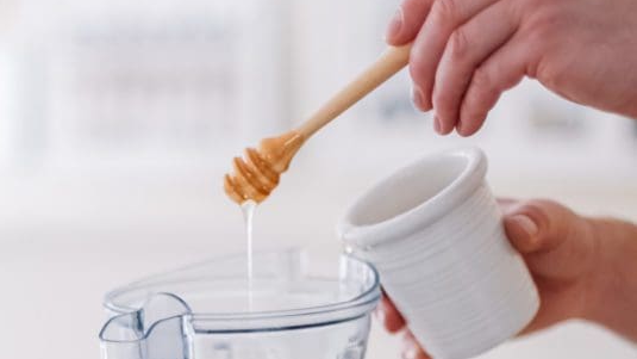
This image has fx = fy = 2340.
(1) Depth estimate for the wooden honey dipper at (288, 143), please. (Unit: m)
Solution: ~1.45 m.
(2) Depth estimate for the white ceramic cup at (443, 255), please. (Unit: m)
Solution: ~1.43 m.
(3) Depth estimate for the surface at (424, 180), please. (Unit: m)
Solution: ~1.50 m.
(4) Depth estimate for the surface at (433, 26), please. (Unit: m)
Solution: ~1.44 m.
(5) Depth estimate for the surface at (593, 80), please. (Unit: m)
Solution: ~1.44 m.
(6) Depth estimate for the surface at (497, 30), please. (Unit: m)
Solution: ~1.43 m.
